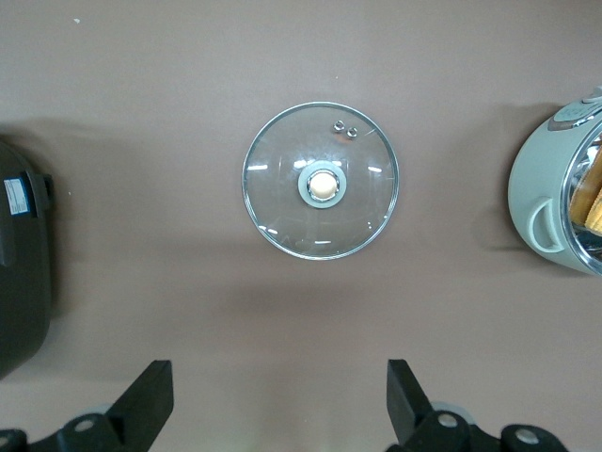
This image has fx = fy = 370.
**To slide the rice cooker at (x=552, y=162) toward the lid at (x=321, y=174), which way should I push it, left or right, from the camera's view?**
left

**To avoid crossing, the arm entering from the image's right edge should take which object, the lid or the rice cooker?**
the rice cooker

